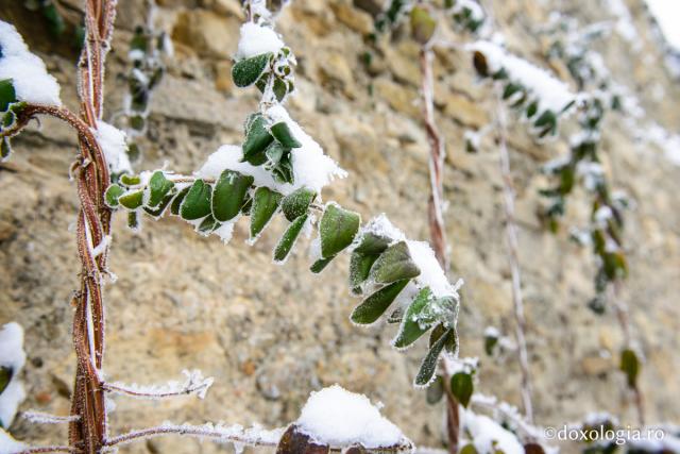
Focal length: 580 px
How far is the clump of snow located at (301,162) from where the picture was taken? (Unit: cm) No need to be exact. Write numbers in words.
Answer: Thirty-two centimetres
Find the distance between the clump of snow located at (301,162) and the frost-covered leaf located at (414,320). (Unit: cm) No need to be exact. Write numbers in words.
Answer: Ten centimetres
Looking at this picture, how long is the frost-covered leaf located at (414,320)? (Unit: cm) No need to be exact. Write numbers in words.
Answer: Three centimetres
